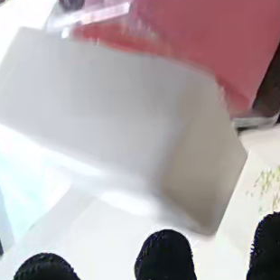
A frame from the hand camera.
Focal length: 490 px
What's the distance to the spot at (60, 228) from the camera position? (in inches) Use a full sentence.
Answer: The distance between the lens and the spot at (60, 228) is 44.0 inches.
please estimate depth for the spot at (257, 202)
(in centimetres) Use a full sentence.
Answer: The spot at (257, 202) lies at roughly 78.7 centimetres from the camera.
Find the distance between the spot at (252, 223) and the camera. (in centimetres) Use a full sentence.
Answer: Relative to the camera, the spot at (252, 223) sits at a depth of 76.9 centimetres.
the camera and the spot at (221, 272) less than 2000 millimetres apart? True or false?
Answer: True
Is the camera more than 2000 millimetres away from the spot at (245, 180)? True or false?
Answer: False
